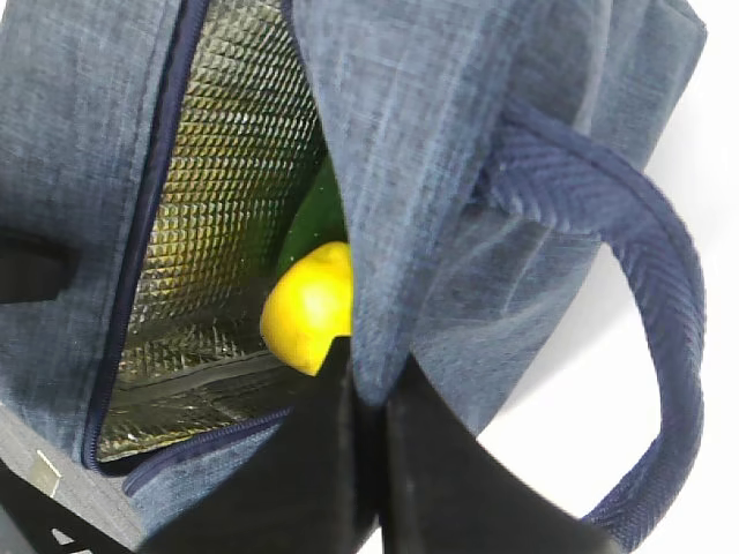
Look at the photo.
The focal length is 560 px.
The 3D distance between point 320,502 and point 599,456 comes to 26.2 cm.
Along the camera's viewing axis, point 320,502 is 6.4 cm out.
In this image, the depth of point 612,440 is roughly 28.2 cm.
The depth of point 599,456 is 28.5 cm.
